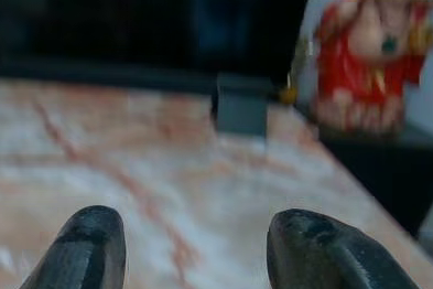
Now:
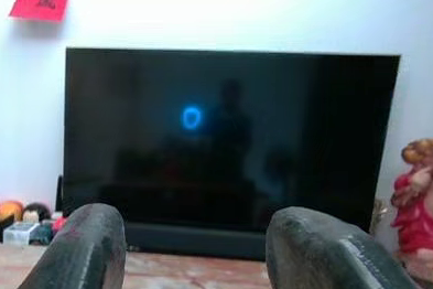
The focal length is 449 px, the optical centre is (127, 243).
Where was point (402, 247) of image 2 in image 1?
[320, 91]
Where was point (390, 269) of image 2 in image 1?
on the gripper
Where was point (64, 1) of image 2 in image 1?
out of view
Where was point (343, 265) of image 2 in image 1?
on the gripper
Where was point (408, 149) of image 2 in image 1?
out of view
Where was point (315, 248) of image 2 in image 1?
on the gripper
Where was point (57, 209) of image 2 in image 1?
out of view
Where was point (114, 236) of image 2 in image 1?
on the gripper
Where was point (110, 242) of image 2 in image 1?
on the gripper
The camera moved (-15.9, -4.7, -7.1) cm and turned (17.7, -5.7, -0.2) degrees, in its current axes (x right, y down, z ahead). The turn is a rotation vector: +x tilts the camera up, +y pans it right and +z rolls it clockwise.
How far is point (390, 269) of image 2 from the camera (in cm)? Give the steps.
In image 1: it moves with the camera, so can't triangulate
Depth by eye ≈ 6.6 cm
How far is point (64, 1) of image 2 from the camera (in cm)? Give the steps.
In image 1: out of view, so can't triangulate
Depth by eye ≈ 151.8 cm
